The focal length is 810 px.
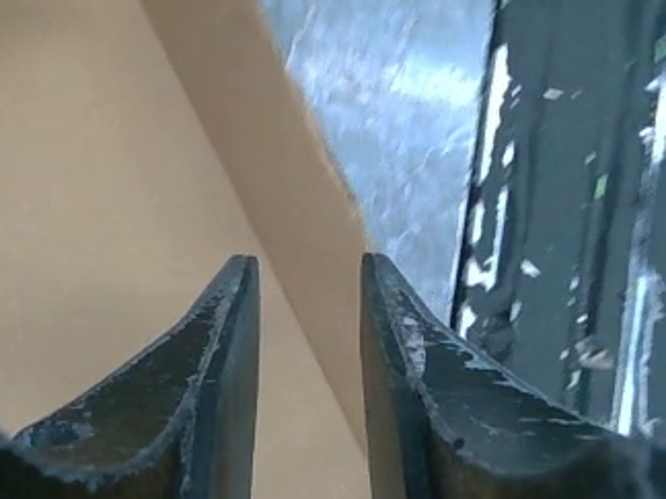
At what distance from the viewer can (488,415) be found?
79 mm

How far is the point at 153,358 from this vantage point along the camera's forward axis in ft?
0.320

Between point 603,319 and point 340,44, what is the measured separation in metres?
0.133

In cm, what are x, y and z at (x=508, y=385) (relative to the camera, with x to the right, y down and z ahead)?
(1.9, 1.5, 9.0)

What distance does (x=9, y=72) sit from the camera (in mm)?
266

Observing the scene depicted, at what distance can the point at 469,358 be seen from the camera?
0.097m

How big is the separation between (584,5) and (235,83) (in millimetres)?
128

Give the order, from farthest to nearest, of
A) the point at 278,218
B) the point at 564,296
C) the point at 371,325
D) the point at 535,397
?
the point at 564,296 > the point at 278,218 > the point at 371,325 > the point at 535,397

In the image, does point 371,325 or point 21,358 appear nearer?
point 371,325

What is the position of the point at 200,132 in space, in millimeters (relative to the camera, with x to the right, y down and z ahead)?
(-46, -41, 274)

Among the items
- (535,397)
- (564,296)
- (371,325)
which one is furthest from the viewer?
(564,296)

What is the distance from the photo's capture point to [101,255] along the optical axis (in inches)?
10.75

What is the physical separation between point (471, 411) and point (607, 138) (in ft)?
0.739

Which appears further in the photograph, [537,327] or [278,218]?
[537,327]

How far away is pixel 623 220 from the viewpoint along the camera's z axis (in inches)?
11.22

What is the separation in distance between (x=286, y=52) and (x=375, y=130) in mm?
41

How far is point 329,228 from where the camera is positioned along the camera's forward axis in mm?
246

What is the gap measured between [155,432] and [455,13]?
9.17 inches

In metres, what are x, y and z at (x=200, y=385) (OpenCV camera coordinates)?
(-0.015, 0.015, 0.089)

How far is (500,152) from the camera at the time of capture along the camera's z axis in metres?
0.281

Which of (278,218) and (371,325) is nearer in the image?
(371,325)

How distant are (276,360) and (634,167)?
143mm

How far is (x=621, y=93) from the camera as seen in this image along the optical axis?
0.282 meters
